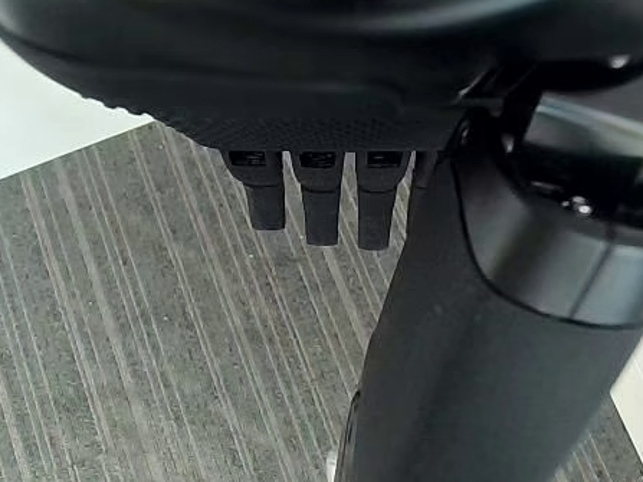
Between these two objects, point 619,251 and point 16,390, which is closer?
point 619,251

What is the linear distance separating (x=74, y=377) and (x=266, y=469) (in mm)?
267

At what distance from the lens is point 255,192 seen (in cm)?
14.6

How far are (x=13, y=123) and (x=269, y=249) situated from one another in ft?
1.08

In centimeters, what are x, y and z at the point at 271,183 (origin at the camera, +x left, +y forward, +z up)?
(1.6, 13.9, 1.8)

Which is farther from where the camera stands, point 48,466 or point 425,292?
point 48,466

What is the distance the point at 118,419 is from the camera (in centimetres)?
56.4

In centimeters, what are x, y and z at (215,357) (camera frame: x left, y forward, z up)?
(13.3, 56.6, -14.8)

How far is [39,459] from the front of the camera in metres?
0.56

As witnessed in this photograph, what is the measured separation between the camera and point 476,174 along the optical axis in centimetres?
5.5

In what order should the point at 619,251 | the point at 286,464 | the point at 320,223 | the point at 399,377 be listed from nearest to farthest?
the point at 619,251
the point at 399,377
the point at 320,223
the point at 286,464

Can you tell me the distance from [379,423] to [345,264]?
49.5 centimetres

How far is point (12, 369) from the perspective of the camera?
581 mm

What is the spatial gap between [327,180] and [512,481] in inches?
3.78

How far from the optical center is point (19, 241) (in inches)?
23.60

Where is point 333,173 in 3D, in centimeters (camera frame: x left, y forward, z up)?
(-0.4, 13.4, 2.1)

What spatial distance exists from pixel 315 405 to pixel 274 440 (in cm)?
6.6

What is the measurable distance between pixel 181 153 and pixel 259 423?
0.37m

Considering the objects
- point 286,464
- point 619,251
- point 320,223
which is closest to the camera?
point 619,251

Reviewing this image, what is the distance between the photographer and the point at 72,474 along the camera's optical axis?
561 mm

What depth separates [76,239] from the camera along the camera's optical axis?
1.950ft

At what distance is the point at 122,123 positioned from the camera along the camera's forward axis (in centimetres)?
59.5

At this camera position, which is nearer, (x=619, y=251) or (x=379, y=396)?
(x=619, y=251)
